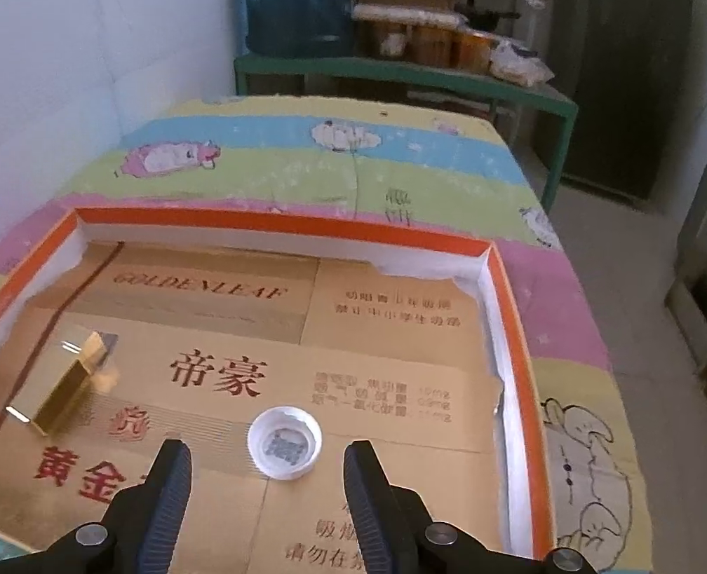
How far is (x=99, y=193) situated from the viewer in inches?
14.19

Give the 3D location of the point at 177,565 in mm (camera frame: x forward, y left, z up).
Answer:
(131, 64, -107)

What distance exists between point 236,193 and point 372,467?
1.010 feet

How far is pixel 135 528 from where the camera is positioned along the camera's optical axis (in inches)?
2.72

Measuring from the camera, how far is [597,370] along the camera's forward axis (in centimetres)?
24.2

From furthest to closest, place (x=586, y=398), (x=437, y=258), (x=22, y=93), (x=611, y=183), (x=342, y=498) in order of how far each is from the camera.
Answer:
(x=611, y=183), (x=22, y=93), (x=437, y=258), (x=586, y=398), (x=342, y=498)

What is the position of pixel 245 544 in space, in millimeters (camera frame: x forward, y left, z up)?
(143, 39, -100)

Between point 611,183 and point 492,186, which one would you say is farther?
point 611,183

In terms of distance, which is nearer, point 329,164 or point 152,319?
point 152,319

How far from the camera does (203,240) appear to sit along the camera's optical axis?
0.284m

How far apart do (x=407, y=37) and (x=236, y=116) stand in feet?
1.943

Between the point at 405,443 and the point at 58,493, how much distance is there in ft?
0.527

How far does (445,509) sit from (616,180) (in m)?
2.173

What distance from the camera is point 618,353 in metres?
1.023

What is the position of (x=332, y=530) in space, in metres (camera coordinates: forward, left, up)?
(0.153, 0.005, -0.096)

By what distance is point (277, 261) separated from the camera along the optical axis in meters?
0.282

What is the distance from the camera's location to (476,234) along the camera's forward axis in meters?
0.344

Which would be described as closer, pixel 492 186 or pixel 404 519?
pixel 404 519

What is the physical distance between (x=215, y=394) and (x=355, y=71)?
0.891 metres

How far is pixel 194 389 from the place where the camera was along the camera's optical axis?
0.193 m

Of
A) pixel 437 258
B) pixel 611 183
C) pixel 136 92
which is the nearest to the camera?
pixel 437 258

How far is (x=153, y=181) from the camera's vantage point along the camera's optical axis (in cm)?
38.1

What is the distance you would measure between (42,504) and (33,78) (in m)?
0.407
